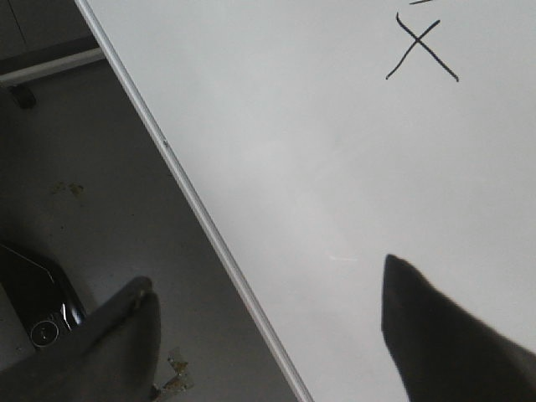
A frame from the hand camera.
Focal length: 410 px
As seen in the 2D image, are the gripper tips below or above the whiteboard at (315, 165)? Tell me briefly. In the 2D image, the gripper tips are below the whiteboard at (315, 165).
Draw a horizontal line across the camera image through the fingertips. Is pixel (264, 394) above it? No.
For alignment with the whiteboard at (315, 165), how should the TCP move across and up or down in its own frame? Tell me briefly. Go 4.0 centimetres right and 3.0 centimetres down.
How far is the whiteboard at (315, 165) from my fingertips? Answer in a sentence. The Euclidean distance from the gripper fingertips to the whiteboard is 24.0 centimetres.
